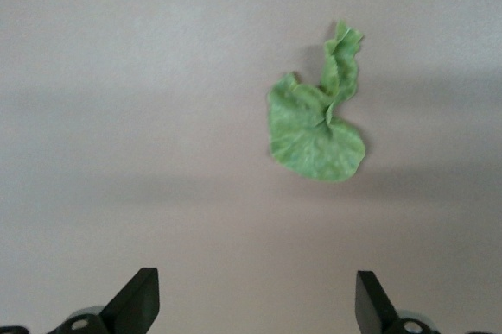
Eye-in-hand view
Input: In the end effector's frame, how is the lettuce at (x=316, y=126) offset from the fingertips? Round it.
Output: Go 5cm right, 8cm up and 17cm forward.
